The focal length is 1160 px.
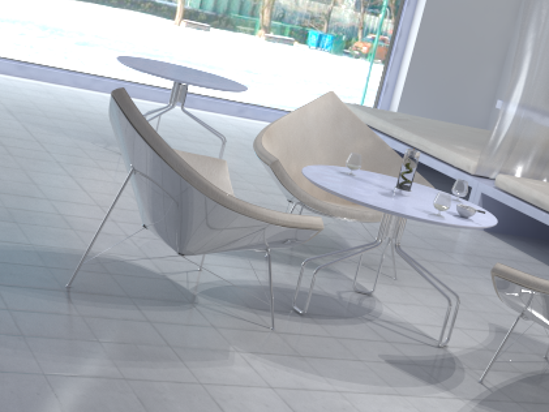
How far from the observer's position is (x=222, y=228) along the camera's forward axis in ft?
13.4

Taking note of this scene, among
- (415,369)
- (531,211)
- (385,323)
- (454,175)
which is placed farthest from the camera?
(454,175)

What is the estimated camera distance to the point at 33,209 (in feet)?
17.1

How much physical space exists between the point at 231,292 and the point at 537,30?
134 inches

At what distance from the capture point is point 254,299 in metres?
4.69

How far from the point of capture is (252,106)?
9.83m

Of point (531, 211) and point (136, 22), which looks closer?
point (531, 211)

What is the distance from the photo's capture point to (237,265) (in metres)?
5.13

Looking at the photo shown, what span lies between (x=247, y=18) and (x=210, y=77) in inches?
166

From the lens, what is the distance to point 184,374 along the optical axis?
12.1 feet

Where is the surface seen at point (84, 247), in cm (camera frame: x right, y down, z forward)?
(-79, 17, 482)

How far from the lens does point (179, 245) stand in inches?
166

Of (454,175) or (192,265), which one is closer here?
(192,265)

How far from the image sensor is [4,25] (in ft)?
34.1

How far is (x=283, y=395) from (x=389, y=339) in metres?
0.97

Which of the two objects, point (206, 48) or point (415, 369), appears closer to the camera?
point (415, 369)

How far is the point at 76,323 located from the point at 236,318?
0.70 metres

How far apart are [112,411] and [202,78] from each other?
157 inches

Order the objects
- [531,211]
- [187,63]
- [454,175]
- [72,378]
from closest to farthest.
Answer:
[72,378] → [531,211] → [454,175] → [187,63]

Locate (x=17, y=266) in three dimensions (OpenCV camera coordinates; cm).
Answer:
(-95, 22, 436)

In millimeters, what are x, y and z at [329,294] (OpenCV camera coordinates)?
(239, 380, 5031)

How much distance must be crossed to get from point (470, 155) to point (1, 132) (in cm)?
305

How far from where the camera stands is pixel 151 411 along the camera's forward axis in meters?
3.36
